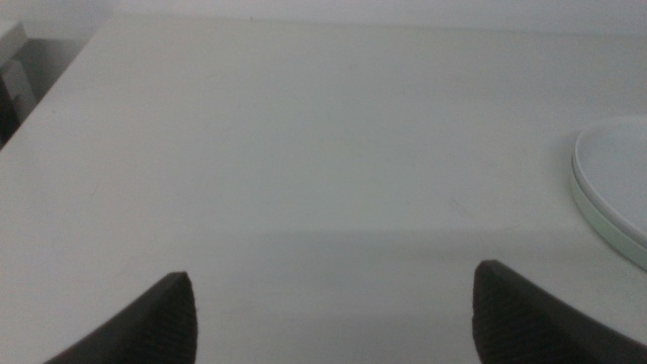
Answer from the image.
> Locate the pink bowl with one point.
There isn't a pink bowl in this view.
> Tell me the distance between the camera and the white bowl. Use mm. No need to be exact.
Its depth is about 377 millimetres.
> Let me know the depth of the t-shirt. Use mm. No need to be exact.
I can't find the t-shirt in this picture.
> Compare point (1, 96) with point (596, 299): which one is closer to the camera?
The nearer one is point (596, 299).
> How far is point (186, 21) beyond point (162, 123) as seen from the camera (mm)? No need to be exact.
Depth difference is 183 millimetres.
